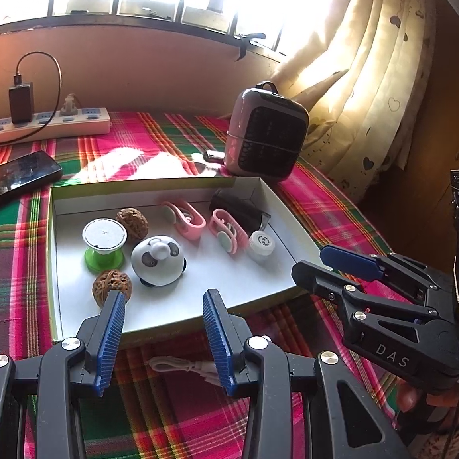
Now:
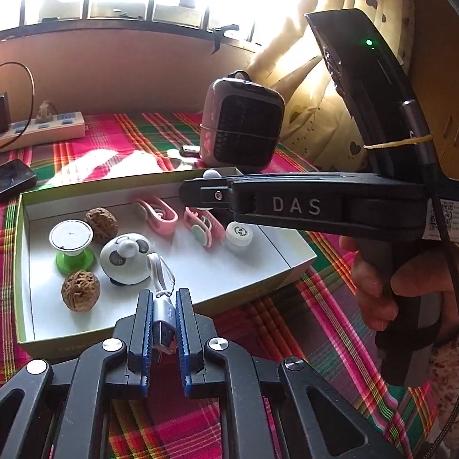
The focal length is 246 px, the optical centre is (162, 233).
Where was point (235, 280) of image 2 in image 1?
[257, 287]
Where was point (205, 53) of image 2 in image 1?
[231, 59]
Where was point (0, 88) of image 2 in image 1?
[26, 77]
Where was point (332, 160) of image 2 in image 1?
[345, 174]
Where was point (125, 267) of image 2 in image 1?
[156, 268]
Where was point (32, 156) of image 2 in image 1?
[56, 149]
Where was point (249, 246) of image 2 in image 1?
[271, 255]
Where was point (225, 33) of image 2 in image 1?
[252, 41]
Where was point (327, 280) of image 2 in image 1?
hidden
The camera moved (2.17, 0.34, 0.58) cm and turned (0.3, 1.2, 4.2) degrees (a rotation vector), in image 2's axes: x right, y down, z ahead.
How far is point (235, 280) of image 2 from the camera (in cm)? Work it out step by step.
Match in image 1: (257, 287)
Lens distortion: too large to triangulate
Estimated depth ≈ 20.7 cm
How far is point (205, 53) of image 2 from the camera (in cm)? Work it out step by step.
Match in image 1: (231, 59)
Lens distortion: too large to triangulate
Estimated depth ≈ 46.4 cm
